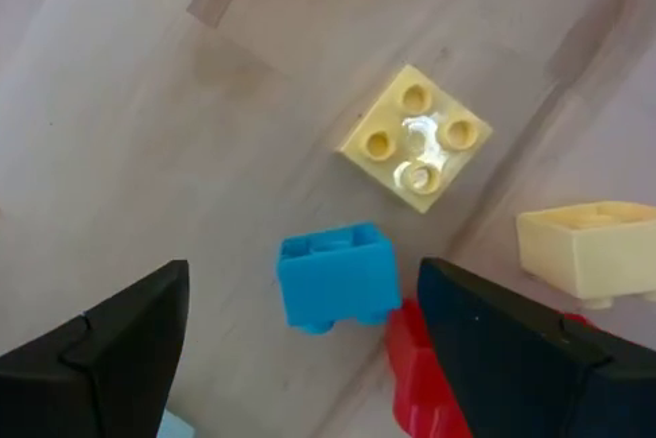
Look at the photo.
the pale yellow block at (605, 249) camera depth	11.4 cm
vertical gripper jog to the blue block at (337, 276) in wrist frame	down by 0.5 cm
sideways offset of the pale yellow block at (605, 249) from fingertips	right by 8.0 cm
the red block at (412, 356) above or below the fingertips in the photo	below
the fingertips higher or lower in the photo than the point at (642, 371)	higher
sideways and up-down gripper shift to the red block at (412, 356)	right by 3.2 cm and down by 2.9 cm
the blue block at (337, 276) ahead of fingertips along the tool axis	0.9 cm
